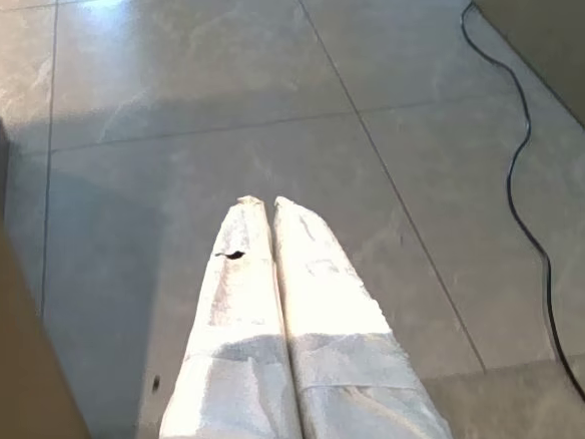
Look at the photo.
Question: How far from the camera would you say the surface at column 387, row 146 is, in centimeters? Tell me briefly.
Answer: The surface at column 387, row 146 lies at roughly 126.0 cm from the camera.

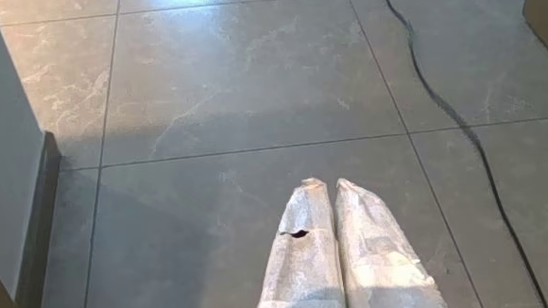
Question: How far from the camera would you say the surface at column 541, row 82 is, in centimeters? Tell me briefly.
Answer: The surface at column 541, row 82 lies at roughly 136.5 cm from the camera.

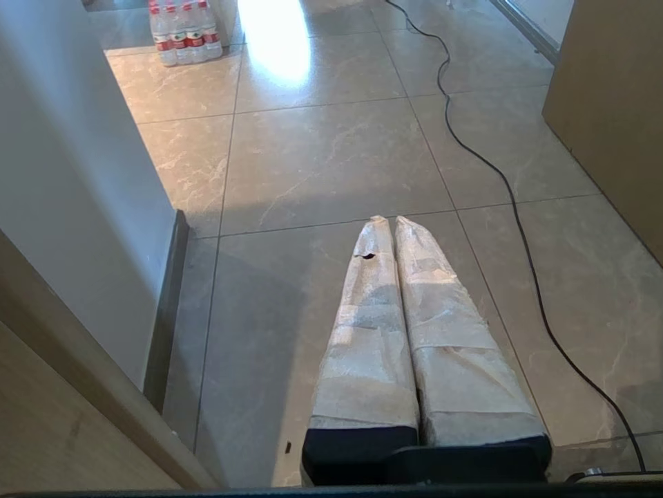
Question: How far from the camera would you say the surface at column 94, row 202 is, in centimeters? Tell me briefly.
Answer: The surface at column 94, row 202 lies at roughly 72.6 cm from the camera.

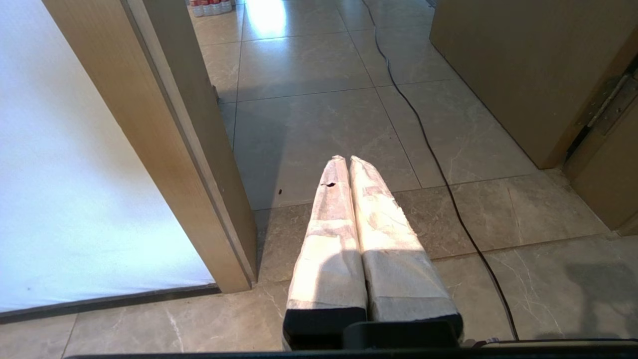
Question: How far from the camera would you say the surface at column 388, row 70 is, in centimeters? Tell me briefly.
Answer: The surface at column 388, row 70 lies at roughly 153.7 cm from the camera.

